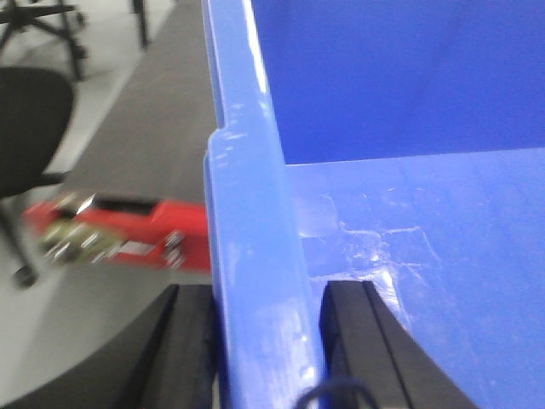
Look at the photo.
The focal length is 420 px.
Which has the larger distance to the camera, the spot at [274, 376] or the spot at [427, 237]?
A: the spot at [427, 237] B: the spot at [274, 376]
A
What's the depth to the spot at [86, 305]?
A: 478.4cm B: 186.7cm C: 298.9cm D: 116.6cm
D
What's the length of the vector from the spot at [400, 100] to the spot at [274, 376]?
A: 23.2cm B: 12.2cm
A
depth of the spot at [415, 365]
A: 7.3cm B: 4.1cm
A
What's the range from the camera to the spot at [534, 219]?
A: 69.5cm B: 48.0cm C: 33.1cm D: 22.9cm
C
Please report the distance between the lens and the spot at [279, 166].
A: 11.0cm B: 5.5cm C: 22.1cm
A
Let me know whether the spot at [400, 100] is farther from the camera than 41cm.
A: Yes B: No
B
